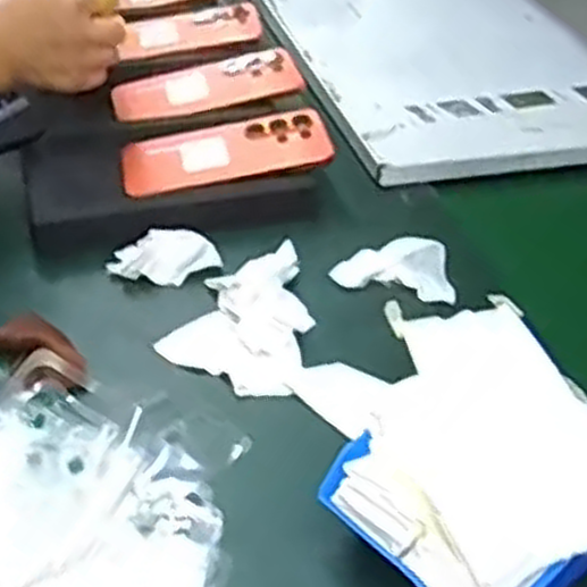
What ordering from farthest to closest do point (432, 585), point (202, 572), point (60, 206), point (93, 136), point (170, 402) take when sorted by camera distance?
point (93, 136), point (60, 206), point (170, 402), point (202, 572), point (432, 585)

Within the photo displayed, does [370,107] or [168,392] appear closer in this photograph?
[168,392]

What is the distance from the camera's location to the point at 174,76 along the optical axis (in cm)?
86.2

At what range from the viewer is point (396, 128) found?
0.831 metres

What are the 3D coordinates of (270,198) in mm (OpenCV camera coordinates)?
(-18, -76, 724)

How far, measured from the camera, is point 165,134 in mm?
790

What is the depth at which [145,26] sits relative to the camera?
0.939 metres

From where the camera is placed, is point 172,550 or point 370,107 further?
point 370,107

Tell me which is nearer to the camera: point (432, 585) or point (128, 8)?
point (432, 585)

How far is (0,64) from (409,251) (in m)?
0.354

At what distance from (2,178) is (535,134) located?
48.2 cm

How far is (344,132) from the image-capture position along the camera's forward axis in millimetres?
807

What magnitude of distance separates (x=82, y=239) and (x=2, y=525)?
0.844 ft

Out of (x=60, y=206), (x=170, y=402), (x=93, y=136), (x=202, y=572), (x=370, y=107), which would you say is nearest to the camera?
(x=202, y=572)

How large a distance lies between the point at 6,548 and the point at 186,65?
0.538m

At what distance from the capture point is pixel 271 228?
0.706 meters

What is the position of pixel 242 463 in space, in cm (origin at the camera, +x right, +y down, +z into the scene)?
(-3.1, 10.5, 56.0)

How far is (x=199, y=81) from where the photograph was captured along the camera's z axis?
860mm

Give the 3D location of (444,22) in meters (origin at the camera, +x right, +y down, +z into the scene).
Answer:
(0.185, -0.333, 1.109)

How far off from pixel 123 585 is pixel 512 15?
2.816 ft

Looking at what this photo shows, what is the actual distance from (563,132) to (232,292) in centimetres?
40.1

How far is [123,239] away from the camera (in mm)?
687

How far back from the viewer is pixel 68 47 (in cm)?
73.8
